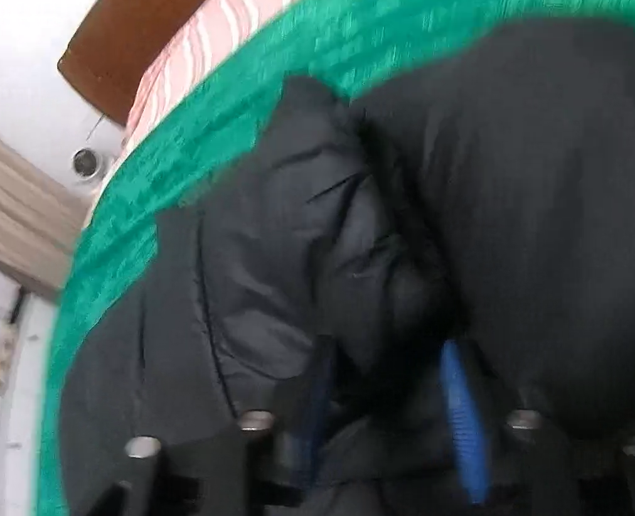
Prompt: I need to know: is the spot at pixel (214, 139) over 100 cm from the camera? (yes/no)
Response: No

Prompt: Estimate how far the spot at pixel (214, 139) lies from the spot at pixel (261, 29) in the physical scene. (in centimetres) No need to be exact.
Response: 44 cm

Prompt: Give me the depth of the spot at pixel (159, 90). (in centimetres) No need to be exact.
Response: 119 cm

